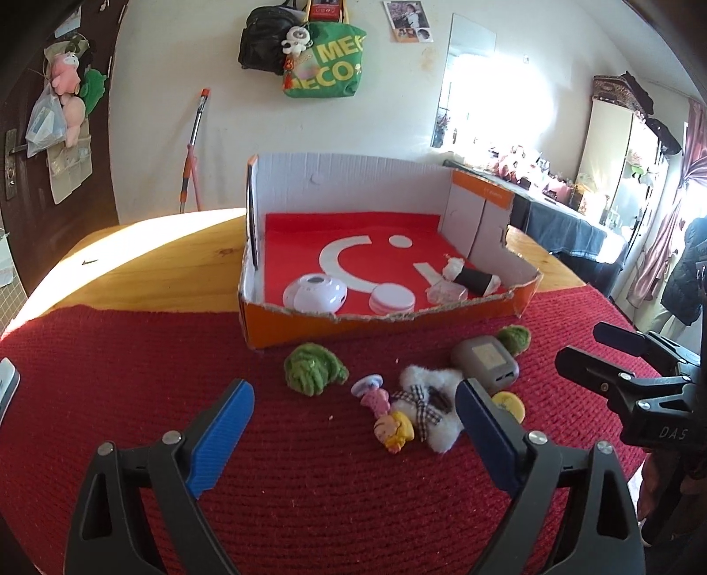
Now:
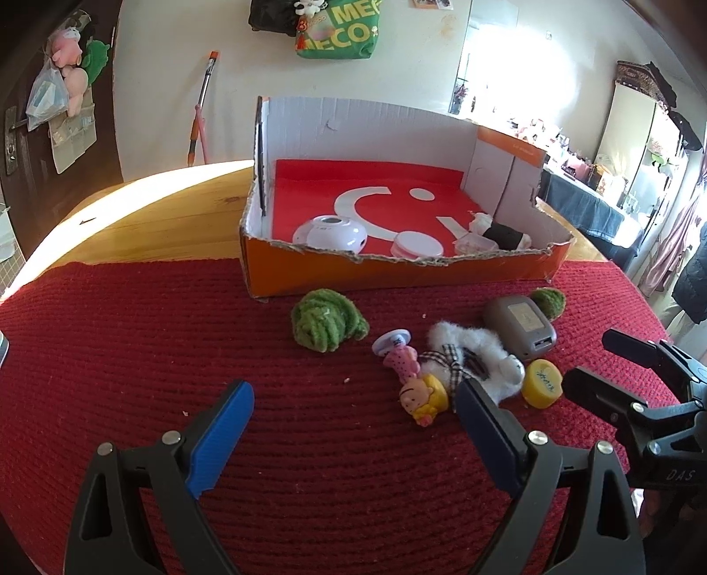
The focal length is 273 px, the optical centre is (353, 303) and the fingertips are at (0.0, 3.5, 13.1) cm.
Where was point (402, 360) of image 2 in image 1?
[375, 400]
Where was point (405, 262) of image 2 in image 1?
[376, 321]
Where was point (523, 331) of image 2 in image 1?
[485, 369]
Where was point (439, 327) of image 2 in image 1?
[408, 371]
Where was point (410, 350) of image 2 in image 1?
[382, 392]
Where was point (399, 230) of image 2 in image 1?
[377, 281]
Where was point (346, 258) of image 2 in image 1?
[327, 319]
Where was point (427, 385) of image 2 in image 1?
[395, 420]
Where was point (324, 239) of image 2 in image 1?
[309, 301]
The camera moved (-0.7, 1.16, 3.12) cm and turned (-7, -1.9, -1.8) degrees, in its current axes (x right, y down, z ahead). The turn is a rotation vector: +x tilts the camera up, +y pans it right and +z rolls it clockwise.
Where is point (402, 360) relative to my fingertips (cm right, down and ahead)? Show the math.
Same point in image 1: (375, 400)
Lens distortion: too large to triangulate
Depth ≈ 13.0 cm
Right of the camera = (x - centre x) · depth / focal length = (402 - 353) · 13.0 / 273 = 2.3 cm
Down from the camera = (y - centre y) · depth / focal length = (360 - 303) · 13.0 / 273 = 2.7 cm
Offset = (right, down, depth) - fingertips = (2.3, 2.7, 13.0) - (0.0, 3.5, 13.1) = (2.3, -0.8, -0.1) cm
Between the fingers? maybe
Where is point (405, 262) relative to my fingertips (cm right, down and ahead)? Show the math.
Same point in image 1: (376, 321)
Lens distortion: small
Without the rotation = (376, 321) rotated by (7, 1.9, 1.8) degrees = (385, 288)
Parallax in y = 288 - 262 = 26 px
Pixels from centre = 288 - 303 = -15 px
Depth = (focal length · move down - pixels from centre · move ahead) / parallax = (273 · 1.16 - (-15) · 3.12) / 26 = (316.68 - (-46.8)) / 26 = 363.48 / 26 = 14.0 cm
Right of the camera = (x - centre x) · depth / focal length = (405 - 353) · 14.0 / 273 = 2.7 cm
Down from the camera = (y - centre y) · depth / focal length = (262 - 303) · 14.0 / 273 = -2.1 cm
Offset = (right, down, depth) - fingertips = (2.7, -2.1, 14.0) - (0.0, 3.5, 13.1) = (2.7, -5.6, 0.9) cm
Between the fingers? no
